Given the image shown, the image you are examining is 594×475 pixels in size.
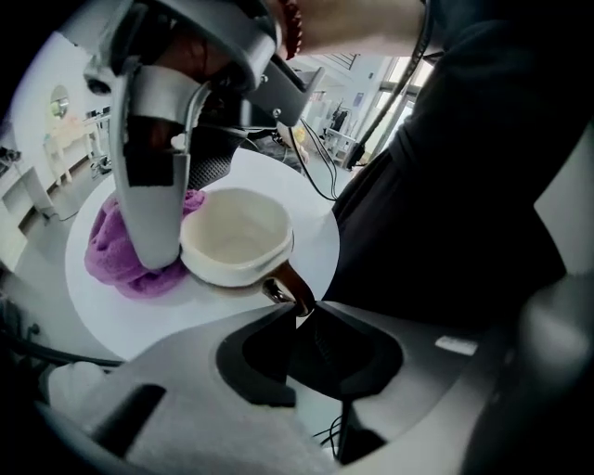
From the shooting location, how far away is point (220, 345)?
4.5cm

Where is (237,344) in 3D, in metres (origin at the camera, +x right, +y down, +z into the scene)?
(-0.027, 0.047, 0.048)

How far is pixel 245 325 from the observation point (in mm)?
64

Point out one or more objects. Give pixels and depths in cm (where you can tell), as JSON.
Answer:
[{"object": "brown handle", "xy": [289, 285], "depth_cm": 10.3}, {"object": "cream mug", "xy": [236, 236]}, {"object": "cloth", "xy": [124, 255]}]

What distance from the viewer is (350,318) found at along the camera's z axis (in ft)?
0.22

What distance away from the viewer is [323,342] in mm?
85

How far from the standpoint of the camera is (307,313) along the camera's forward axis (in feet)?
0.32

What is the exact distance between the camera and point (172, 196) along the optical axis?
0.05m

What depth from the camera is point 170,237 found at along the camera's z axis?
64mm

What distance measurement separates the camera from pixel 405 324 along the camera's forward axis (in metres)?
0.05
